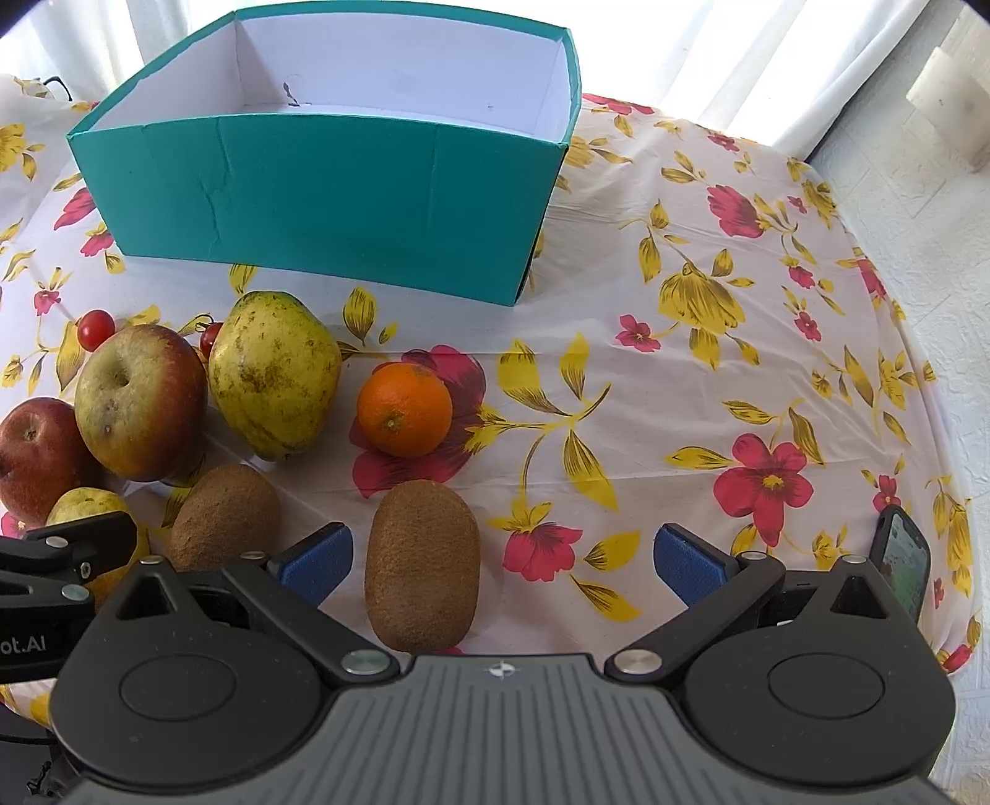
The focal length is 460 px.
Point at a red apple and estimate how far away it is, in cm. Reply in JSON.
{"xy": [142, 384], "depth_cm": 14.4}
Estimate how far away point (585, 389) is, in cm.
24.4
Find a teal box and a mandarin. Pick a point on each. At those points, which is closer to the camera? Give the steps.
Teal box: pixel (379, 140), depth ≈ 16.2 cm
Mandarin: pixel (403, 404), depth ≈ 18.3 cm
Depths: 16.2 < 18.3
Answer: teal box
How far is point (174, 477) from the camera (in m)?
0.171
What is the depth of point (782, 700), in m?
0.042
